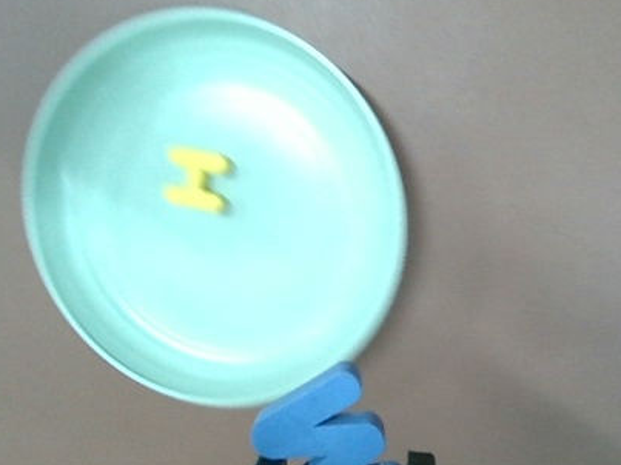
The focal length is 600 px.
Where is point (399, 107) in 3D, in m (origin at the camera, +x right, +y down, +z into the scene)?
(0.045, -0.063, 0.303)

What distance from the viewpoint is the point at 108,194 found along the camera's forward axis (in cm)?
34.3

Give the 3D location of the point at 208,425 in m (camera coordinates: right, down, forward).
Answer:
(-0.060, 0.116, 0.358)

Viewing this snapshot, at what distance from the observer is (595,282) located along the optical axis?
11.43 inches

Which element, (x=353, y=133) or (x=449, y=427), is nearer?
(x=353, y=133)

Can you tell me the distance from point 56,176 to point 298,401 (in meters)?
0.244

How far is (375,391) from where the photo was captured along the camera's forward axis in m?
0.328

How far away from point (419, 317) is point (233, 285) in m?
0.103

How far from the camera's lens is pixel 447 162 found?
0.301m

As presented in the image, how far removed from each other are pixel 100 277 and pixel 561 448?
0.896 ft

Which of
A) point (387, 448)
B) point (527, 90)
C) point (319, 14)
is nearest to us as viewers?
point (527, 90)

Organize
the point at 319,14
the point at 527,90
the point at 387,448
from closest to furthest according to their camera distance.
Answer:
the point at 527,90
the point at 319,14
the point at 387,448

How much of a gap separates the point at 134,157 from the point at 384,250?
0.144 metres

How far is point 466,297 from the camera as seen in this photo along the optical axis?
0.308 meters

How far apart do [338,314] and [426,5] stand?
6.32 inches

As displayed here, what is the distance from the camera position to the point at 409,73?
300 millimetres

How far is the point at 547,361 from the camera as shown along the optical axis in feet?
0.990

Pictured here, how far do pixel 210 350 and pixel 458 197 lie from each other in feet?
0.525

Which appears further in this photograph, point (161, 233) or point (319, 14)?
point (161, 233)

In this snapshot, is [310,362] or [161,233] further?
[161,233]

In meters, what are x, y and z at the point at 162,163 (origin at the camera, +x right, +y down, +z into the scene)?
(-0.078, -0.036, 0.334)

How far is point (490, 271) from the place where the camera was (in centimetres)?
30.3

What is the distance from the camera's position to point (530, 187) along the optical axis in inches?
11.51
